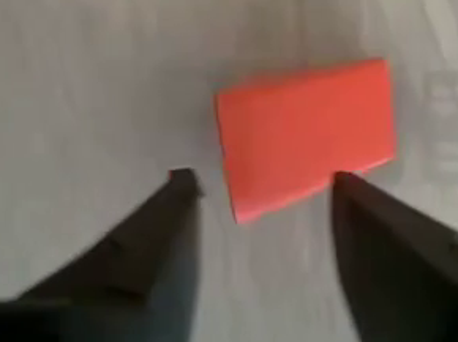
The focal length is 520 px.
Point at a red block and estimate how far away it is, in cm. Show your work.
Location: (302, 122)
Opposite edges: (298, 73), (318, 190)
Size in the image = sqrt((318 - 298)^2 + (190 - 73)^2) = 119 px
Physical size: about 3.0 cm
Depth = focal length * physical size / size in the image = 520 * 3.0 / 119 = 13.1 cm
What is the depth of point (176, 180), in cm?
10.1
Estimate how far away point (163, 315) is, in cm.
6.9
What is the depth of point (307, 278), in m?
0.157
